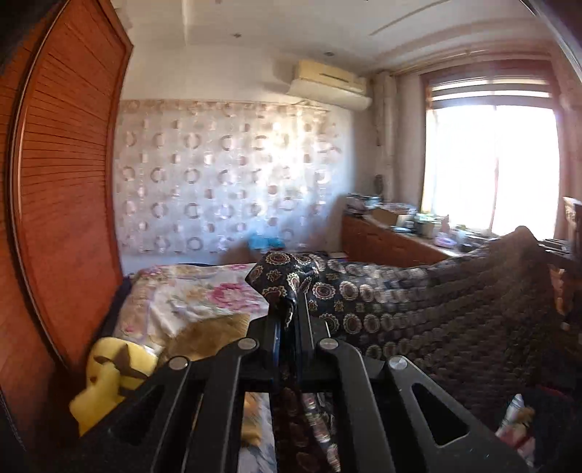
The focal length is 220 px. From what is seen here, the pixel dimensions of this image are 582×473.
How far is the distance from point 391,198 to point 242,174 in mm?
1513

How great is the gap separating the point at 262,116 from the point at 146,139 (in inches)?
42.45

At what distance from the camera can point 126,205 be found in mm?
1592

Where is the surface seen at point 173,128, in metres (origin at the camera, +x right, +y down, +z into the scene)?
(-1.005, -0.975, 1.568)

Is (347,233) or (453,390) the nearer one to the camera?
(453,390)

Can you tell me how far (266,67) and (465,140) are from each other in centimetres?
195.3

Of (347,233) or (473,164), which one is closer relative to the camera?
(473,164)

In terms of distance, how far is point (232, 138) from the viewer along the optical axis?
179.4 centimetres

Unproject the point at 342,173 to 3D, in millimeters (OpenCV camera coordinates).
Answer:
(568, -730, 2271)

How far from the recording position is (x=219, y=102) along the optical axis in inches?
64.74

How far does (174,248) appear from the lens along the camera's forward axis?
6.156ft

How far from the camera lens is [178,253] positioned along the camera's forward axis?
1.90m

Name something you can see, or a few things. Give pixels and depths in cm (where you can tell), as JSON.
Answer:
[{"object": "yellow plush toy", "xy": [109, 378]}, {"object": "dark navy garment", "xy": [382, 302]}, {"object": "floral cover", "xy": [189, 291], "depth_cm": 110.8}, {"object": "bright window", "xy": [491, 167]}]

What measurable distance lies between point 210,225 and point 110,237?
1.12 meters

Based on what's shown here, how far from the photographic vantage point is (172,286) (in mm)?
1097

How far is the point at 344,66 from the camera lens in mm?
1840

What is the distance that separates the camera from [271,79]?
1.72 m

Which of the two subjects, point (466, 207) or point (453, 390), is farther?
point (466, 207)
